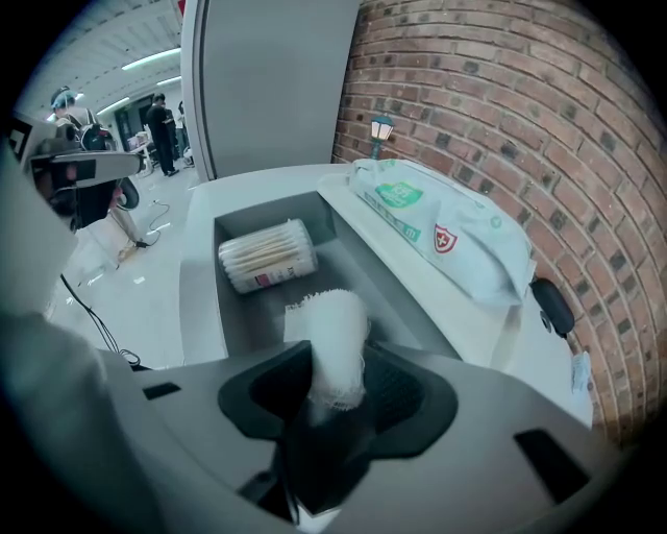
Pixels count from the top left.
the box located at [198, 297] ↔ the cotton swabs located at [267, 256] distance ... 105 millimeters
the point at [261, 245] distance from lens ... 125 millimeters
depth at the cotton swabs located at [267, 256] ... 125 millimeters
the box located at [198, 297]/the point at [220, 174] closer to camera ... the box located at [198, 297]
